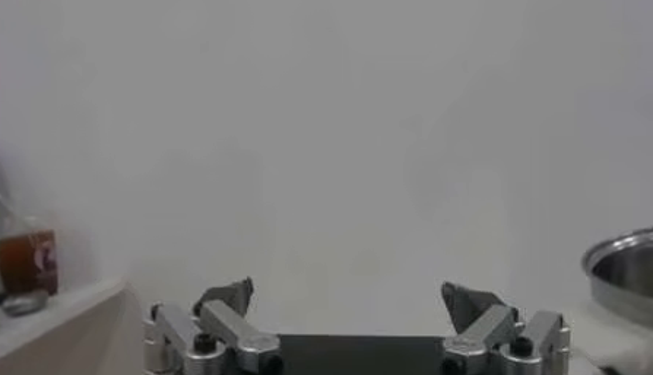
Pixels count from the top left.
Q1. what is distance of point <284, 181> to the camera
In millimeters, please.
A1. 708 mm.

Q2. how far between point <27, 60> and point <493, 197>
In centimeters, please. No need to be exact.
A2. 73 cm.

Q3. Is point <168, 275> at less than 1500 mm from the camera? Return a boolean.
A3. True

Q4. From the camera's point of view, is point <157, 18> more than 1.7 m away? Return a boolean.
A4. False

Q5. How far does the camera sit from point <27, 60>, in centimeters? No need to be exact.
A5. 72 cm.

